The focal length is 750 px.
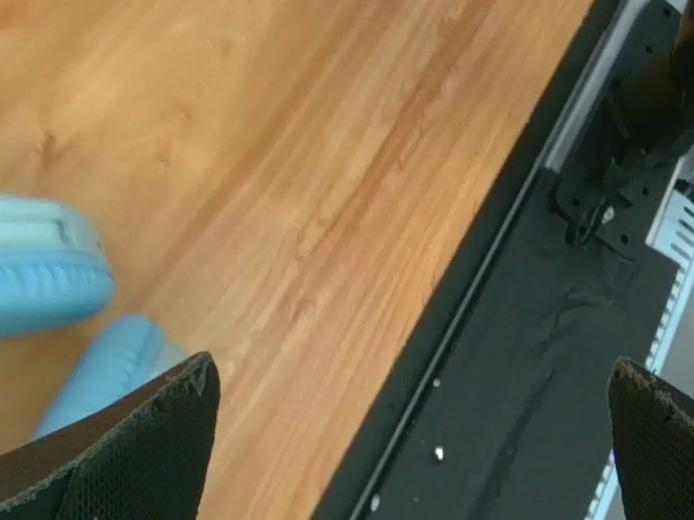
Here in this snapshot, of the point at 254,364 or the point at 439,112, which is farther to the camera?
the point at 439,112

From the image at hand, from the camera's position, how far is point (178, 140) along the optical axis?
40.1cm

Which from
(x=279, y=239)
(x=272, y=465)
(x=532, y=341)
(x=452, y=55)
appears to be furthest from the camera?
(x=452, y=55)

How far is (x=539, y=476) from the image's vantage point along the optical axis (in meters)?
0.411

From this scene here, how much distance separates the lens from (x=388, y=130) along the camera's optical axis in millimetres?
441

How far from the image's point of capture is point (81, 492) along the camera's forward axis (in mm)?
90

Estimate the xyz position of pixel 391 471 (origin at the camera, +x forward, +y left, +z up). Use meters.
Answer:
(0.389, -0.024, -0.111)

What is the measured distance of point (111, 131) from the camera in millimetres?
391

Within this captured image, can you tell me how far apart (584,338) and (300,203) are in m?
0.188

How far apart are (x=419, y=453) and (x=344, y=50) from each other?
0.236 meters

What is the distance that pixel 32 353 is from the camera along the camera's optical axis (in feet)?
1.164

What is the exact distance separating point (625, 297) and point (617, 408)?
34.7 centimetres

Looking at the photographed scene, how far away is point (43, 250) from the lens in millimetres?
288

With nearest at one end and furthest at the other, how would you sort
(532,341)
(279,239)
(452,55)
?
1. (279,239)
2. (532,341)
3. (452,55)

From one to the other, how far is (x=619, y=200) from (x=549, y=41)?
11.9 cm

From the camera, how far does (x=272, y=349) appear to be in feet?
1.273

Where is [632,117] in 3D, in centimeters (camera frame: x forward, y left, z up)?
(46.6, -18.3, 9.1)

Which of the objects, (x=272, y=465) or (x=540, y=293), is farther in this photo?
(x=540, y=293)

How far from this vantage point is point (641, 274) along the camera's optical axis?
0.467 m

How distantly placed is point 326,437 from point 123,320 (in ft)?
0.431

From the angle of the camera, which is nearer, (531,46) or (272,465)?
(272,465)

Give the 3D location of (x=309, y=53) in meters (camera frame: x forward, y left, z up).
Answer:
(0.437, 0.021, 0.119)

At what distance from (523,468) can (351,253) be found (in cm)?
15.4
